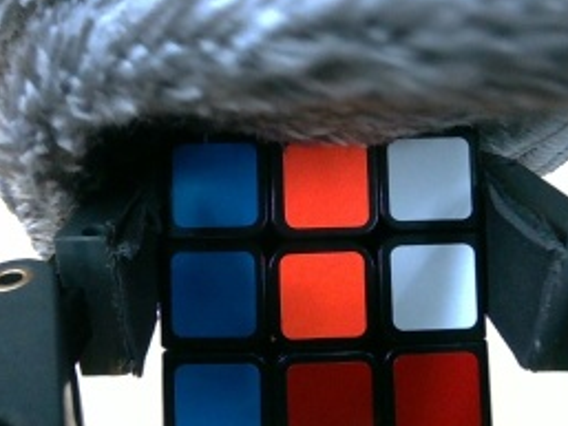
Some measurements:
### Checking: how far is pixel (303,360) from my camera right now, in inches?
roughly 3.4 in

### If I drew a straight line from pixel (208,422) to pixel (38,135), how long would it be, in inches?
roughly 2.3 in

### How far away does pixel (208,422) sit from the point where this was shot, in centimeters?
roughly 8.6 cm

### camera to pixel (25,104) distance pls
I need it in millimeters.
roughly 79 mm

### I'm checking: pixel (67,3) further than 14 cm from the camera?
no

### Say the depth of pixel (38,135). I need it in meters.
roughly 0.083 m

